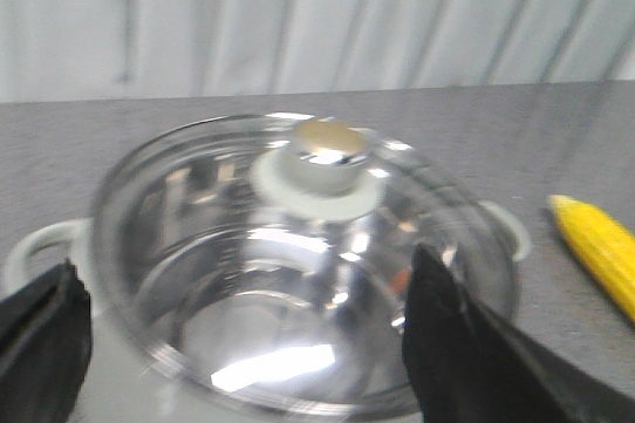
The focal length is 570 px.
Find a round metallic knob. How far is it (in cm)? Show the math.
Pixel: (326, 156)
Edges: (289, 143), (361, 169)
Span in the image = √((361 - 289)² + (169 - 143)²) = 77 px
Physical span ≈ 3.9 cm
Distance from the camera = focal length · physical span / span in the image = 570 · 3.9 / 77 = 28.9 cm
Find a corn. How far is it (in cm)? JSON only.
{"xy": [605, 246], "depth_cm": 51.8}
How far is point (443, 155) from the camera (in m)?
0.69
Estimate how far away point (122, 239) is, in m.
0.31
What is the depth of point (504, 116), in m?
0.80
